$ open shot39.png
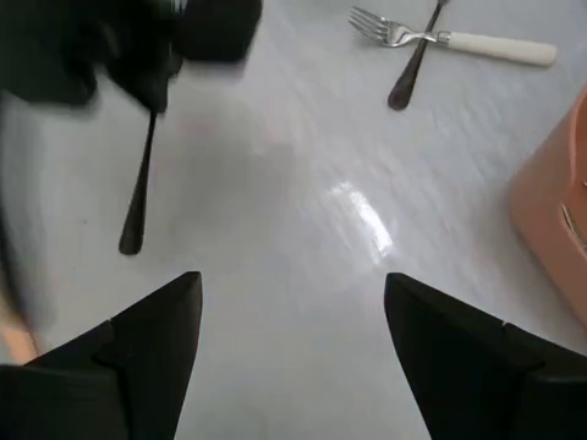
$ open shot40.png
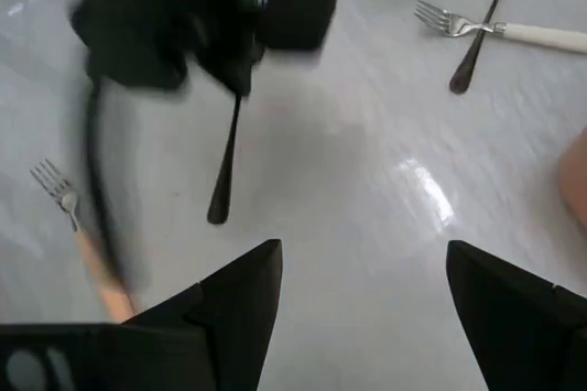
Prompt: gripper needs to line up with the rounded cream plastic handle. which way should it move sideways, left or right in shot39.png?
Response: right

